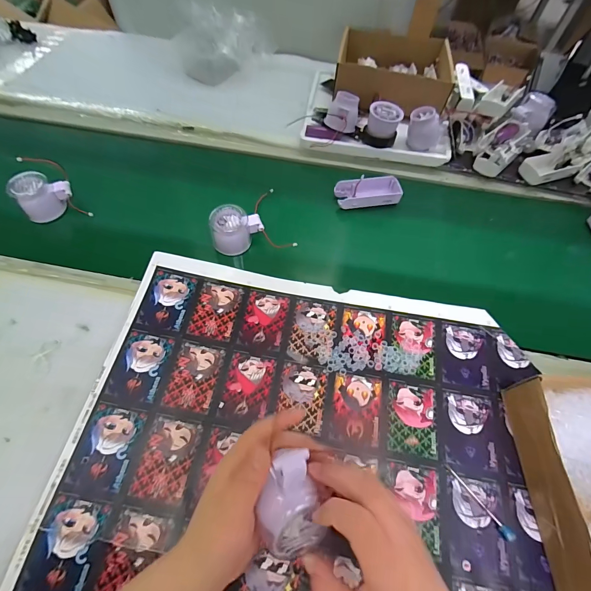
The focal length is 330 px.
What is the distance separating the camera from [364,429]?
1.272 feet

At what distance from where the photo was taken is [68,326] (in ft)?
1.425

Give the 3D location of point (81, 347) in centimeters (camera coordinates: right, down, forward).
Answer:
(-26.7, 6.5, 41.8)

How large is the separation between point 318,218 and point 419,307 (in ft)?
0.757

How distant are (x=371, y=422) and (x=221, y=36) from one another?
772 millimetres

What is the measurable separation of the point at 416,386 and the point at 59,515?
0.408 metres

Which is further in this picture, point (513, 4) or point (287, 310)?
point (513, 4)

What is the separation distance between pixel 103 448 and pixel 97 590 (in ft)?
0.404

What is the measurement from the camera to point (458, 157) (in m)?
0.616

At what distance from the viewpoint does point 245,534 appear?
0.254 metres

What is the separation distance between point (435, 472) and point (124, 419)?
1.158ft

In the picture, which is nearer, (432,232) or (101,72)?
(432,232)

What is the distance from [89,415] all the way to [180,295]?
175 mm

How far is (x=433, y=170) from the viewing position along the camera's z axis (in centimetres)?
61.2

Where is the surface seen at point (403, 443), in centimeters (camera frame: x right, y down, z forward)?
(12.3, 16.9, 38.0)

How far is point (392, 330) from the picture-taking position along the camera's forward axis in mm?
448

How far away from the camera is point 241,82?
740mm

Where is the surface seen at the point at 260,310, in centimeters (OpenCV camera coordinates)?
(-4.8, 2.0, 45.9)

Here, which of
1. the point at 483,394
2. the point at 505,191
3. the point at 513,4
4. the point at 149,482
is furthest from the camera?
the point at 513,4

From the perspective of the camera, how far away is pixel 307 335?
1.449ft

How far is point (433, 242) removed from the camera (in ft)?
1.790

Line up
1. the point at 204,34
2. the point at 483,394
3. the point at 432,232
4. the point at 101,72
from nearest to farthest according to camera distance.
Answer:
the point at 483,394 < the point at 432,232 < the point at 204,34 < the point at 101,72

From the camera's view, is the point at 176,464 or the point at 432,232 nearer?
the point at 176,464
